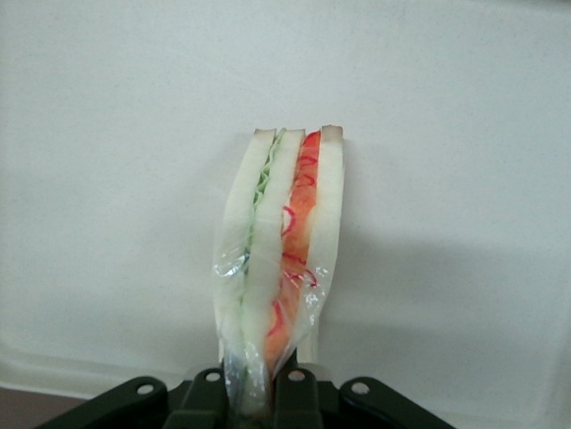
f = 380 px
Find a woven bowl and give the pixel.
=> I don't see the woven bowl anywhere in the frame.
Work out how far the spot at (487, 270) is from the camera's viewpoint. I need it in centimeters. Round it.
=> 22 centimetres
What distance separates the tray at (105, 179) from the spot at (162, 163)? I need it in centimeters. Round it.
=> 4 centimetres
From the camera, how far is the spot at (300, 132)? I need it in centimeters. Round it.
=> 20 centimetres
